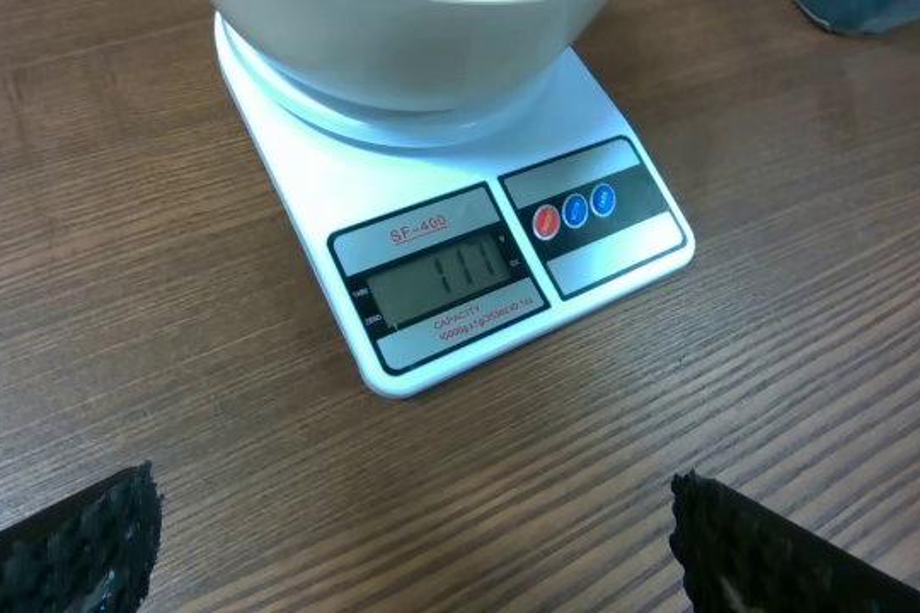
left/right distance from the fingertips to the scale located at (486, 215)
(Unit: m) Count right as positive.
0.023

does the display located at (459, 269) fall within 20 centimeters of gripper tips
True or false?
true

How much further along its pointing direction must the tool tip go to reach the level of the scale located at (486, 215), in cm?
13.7

